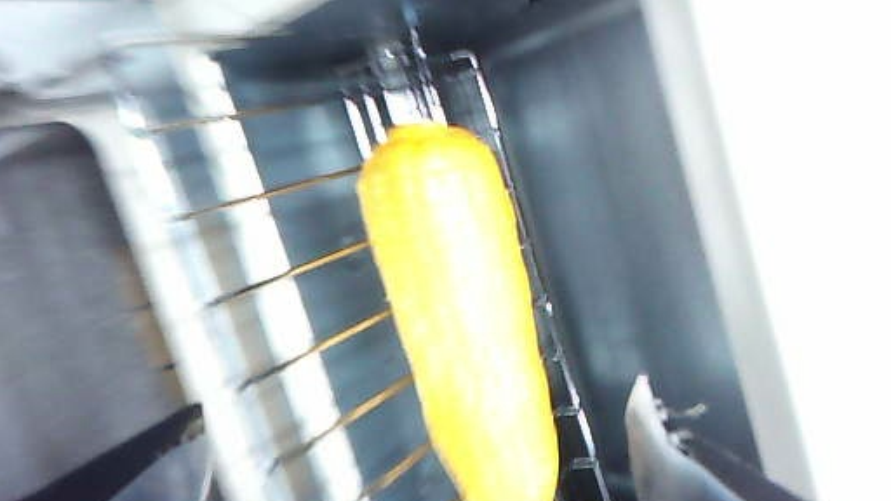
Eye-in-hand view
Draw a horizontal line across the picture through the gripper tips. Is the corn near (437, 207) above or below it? above
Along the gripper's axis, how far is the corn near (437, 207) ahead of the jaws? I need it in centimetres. 9.4
